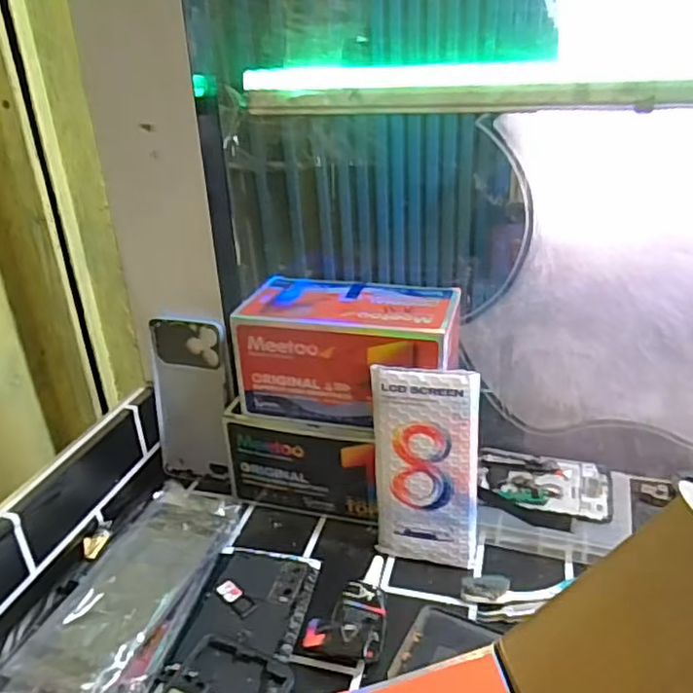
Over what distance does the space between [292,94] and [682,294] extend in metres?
0.352

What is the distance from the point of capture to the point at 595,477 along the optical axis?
0.556 m

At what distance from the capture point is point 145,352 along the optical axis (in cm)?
60.5

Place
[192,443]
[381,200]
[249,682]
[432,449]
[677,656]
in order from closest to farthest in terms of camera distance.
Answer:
[677,656] → [249,682] → [432,449] → [192,443] → [381,200]

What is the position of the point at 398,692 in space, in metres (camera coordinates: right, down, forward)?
(0.019, 0.128, 0.233)

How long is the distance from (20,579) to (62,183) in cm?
57.3

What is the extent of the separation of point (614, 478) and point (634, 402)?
0.228ft

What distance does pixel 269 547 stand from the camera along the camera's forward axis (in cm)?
54.3

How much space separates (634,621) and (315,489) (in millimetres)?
390

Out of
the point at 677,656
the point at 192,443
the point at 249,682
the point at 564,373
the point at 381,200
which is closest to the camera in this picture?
the point at 677,656

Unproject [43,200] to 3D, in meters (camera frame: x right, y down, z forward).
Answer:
(-0.400, -0.192, 0.835)

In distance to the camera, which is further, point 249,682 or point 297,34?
point 297,34

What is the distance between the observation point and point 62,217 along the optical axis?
2.843 ft

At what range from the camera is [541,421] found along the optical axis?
595mm

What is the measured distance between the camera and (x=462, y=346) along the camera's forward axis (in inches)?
23.00

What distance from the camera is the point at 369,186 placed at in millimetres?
901

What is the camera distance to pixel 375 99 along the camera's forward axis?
0.486 m

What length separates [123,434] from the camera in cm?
58.0

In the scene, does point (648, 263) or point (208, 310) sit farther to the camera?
point (208, 310)

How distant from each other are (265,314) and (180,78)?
0.194 meters

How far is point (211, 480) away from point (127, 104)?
352 millimetres

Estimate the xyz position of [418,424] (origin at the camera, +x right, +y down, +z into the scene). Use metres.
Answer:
(0.055, 0.060, 0.483)
